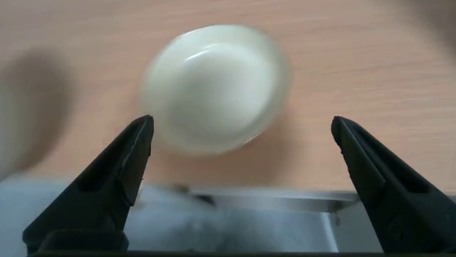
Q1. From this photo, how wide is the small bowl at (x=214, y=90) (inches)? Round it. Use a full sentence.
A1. The real-world width of the small bowl at (x=214, y=90) is close to 7 inches.

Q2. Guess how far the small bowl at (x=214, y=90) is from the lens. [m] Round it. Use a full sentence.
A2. The distance between the lens and the small bowl at (x=214, y=90) is 0.28 meters.

